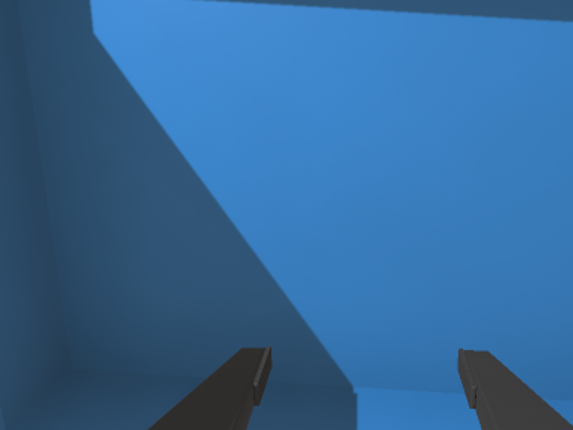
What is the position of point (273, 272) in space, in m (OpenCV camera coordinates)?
(-0.003, 0.020, 0.164)

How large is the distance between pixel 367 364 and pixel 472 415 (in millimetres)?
42

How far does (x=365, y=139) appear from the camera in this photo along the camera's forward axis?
5.62 inches

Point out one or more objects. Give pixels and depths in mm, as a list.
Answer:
- tray (385,129): 140 mm

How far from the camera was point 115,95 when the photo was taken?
152 millimetres

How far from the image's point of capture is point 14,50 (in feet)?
0.488

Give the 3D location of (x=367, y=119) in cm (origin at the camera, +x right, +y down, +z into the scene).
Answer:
(2.7, -3.1, 14.1)

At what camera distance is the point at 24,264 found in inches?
6.39

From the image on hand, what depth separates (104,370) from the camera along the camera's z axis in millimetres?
191

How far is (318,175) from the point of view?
15.0 cm

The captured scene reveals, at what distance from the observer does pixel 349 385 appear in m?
0.176

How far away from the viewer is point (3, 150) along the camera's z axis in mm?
149
